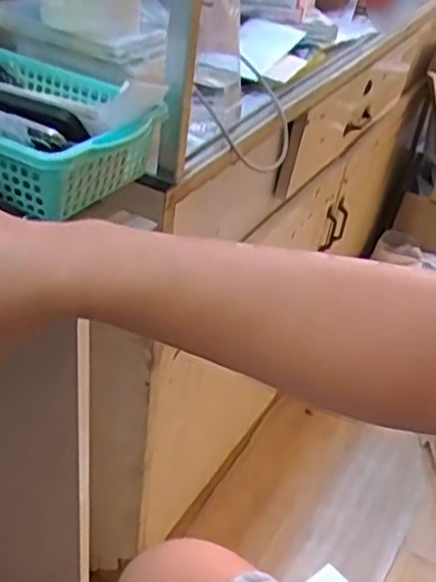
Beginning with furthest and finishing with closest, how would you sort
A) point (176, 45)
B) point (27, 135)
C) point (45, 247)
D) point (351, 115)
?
1. point (351, 115)
2. point (176, 45)
3. point (27, 135)
4. point (45, 247)

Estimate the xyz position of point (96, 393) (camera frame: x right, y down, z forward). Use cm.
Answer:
(-15.0, 12.6, 84.7)

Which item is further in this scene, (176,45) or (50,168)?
(176,45)

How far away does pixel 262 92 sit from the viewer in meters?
0.895

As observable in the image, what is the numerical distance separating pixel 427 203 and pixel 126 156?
1142 mm

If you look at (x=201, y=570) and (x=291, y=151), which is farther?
(x=291, y=151)

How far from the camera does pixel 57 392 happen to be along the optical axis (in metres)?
0.842

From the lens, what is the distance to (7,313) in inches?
14.35

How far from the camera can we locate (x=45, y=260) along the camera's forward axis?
1.201 ft

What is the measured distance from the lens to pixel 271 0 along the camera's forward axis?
105.3 centimetres

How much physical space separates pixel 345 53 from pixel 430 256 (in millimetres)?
595

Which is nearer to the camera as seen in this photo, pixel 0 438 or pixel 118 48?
pixel 118 48

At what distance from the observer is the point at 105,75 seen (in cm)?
69.4

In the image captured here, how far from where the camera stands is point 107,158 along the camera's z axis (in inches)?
22.53

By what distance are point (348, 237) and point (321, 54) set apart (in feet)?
1.366

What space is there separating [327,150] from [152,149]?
0.498 metres

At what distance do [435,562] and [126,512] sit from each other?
0.613m

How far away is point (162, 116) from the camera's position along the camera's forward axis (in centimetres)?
63.6

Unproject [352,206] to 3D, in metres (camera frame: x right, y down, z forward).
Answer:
(0.244, -0.153, 1.322)

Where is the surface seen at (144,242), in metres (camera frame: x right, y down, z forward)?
(-0.041, -0.027, 0.387)

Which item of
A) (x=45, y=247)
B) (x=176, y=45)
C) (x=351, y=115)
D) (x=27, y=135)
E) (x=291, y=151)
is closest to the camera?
(x=45, y=247)

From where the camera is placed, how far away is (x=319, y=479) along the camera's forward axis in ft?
4.214

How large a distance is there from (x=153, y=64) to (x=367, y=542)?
0.938 meters
